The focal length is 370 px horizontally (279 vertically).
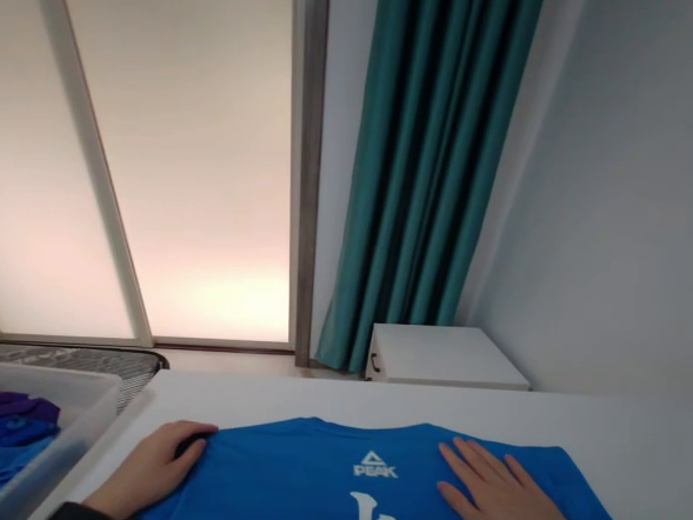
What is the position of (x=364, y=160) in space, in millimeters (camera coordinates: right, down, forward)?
(51, -406, 1245)

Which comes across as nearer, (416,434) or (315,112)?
(416,434)

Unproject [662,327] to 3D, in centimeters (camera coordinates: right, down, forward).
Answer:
(77.6, 23.0, 98.1)

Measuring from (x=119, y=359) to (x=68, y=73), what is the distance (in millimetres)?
1270

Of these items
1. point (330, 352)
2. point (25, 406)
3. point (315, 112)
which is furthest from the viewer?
point (330, 352)

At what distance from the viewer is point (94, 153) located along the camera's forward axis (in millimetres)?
1382

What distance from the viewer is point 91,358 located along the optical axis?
35.97 inches

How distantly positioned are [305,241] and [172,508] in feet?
4.081

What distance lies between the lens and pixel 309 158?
52.66 inches

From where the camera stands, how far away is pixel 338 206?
4.433 feet

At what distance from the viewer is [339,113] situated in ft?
4.076

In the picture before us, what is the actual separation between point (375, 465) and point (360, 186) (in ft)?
3.527

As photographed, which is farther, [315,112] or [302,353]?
[302,353]

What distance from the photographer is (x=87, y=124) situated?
1.341 metres

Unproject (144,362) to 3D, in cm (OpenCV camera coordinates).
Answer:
(-54.9, 36.6, 91.3)

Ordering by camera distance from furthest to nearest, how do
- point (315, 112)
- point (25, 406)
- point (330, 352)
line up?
point (330, 352) → point (315, 112) → point (25, 406)

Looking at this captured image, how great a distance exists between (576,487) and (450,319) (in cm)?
110.8

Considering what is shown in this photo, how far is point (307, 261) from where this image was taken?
1500mm

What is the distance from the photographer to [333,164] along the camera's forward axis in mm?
1310

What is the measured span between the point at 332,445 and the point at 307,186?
1.162 m

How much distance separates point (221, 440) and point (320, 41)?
1.384m

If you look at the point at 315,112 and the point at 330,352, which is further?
the point at 330,352

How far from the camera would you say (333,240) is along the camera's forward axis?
4.612 feet
